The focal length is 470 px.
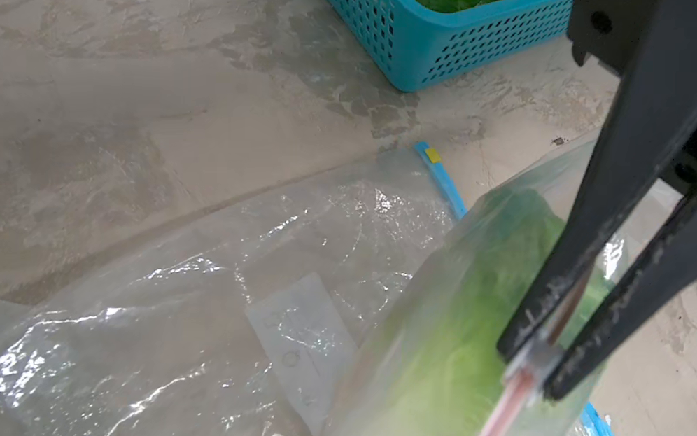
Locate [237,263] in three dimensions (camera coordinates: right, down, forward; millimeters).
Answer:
(-68, 29, 331)

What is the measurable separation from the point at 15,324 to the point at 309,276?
156mm

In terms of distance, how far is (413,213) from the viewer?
37.2 cm

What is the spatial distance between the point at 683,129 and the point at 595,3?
48 mm

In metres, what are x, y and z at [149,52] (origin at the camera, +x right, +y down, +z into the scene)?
(-0.143, -0.115, 0.408)

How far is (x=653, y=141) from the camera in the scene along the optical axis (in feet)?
0.291

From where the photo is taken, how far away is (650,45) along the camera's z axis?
0.092 m

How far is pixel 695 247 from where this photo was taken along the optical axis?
0.083 meters

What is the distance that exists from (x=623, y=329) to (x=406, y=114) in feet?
1.147

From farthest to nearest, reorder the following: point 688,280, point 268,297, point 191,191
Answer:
point 191,191 → point 268,297 → point 688,280

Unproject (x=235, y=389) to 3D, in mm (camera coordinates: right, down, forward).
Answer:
(-63, 96, 292)

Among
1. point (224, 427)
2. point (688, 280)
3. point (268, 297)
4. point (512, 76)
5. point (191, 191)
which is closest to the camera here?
point (688, 280)

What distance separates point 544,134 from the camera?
1.442 feet

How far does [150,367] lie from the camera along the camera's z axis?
0.294 m

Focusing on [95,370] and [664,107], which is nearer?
[664,107]

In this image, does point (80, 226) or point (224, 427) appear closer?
point (224, 427)

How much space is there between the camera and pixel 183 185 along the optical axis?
1.165 ft

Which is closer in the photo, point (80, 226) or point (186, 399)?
point (186, 399)

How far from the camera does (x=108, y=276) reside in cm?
31.8

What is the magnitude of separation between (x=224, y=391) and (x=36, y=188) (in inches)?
6.56

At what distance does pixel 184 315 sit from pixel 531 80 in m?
0.380

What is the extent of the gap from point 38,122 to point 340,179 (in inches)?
7.61

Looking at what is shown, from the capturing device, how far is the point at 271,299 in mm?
322
